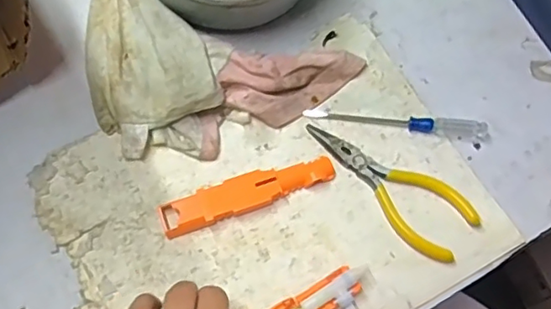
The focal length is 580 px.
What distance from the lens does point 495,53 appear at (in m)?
0.435

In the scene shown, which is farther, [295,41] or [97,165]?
[295,41]

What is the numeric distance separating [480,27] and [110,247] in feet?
1.034

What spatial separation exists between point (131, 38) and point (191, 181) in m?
0.112

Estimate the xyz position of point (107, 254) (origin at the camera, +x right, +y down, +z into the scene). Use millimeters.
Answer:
(-109, 65, 372)

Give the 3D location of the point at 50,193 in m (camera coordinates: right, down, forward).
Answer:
(-0.151, 0.026, 0.387)

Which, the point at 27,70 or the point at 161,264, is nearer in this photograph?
the point at 161,264

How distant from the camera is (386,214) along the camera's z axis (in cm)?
38.5

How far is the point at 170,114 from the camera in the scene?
1.286 feet

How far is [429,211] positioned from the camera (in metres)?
0.389

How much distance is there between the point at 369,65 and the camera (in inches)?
16.97

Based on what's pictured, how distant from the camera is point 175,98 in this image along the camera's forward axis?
0.391 m

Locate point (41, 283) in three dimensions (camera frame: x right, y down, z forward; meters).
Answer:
(-0.148, 0.082, 0.365)

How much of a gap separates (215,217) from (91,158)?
9.9 cm

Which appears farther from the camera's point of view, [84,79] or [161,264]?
[84,79]

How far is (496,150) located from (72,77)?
12.23 inches

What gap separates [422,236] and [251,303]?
121mm

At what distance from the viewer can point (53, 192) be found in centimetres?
38.7

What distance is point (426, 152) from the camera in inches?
15.94

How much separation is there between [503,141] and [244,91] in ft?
0.613

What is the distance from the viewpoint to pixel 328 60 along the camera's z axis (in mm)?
415
